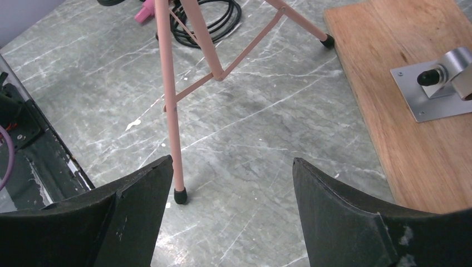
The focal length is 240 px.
Were this image turned on its side counterclockwise, would the pink tripod at (202, 38) be shown above or below the small silver metal bracket at (436, 101)? Answer: below
If a robot asked for the item further left, in the camera's view, chose wrongly, which did it take, the small silver metal bracket at (436, 101) or the pink tripod at (202, 38)? Answer: the small silver metal bracket
Compared with the spot now at the image centre, does the brown wooden board at (392, 33) slip out of the picture later or earlier when the camera turns right? Answer: later
